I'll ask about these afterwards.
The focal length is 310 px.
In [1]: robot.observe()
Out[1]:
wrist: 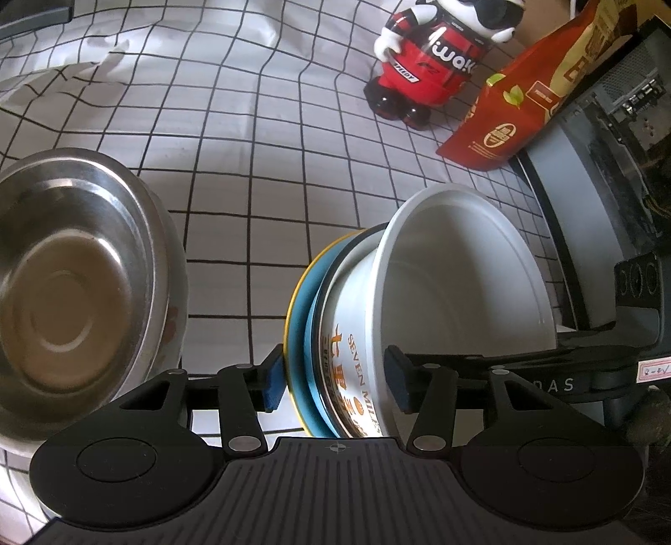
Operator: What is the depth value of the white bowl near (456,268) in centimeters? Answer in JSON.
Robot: {"result_cm": 17.6}
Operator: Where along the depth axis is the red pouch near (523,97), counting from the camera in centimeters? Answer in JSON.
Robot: {"result_cm": 26.1}
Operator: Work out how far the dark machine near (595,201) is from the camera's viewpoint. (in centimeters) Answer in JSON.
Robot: {"result_cm": 32.9}
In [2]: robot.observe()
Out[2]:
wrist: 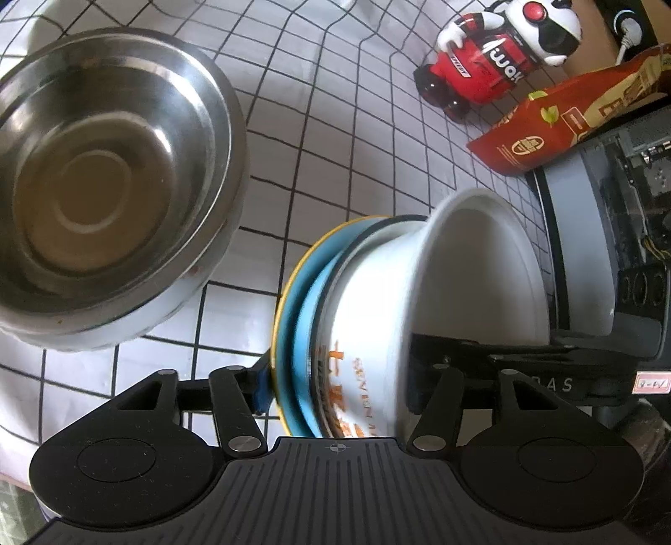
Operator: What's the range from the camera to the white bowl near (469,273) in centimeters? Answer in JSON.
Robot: {"result_cm": 16.9}
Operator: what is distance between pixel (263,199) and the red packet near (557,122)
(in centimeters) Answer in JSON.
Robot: {"result_cm": 36.6}
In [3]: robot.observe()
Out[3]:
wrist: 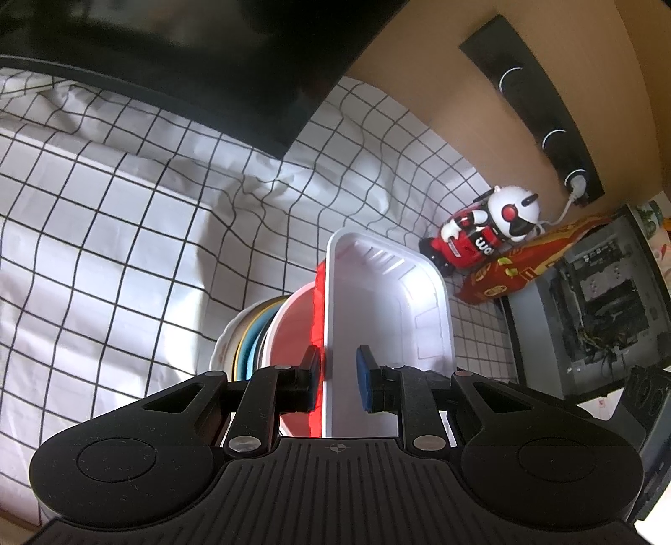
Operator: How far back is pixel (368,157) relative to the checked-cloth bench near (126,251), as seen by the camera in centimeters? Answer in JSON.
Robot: {"result_cm": 21.2}
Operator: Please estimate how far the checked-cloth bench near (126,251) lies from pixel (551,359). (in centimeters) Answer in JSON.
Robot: {"result_cm": 77.9}
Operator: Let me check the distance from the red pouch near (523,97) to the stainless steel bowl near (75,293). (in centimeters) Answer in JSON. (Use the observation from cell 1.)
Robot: {"result_cm": 45.3}
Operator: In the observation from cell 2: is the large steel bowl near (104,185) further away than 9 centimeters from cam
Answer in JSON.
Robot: {"result": true}
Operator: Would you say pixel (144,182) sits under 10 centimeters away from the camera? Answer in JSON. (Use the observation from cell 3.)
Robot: {"result": false}
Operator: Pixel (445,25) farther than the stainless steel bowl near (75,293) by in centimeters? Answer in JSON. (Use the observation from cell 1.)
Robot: {"result_cm": 7.6}
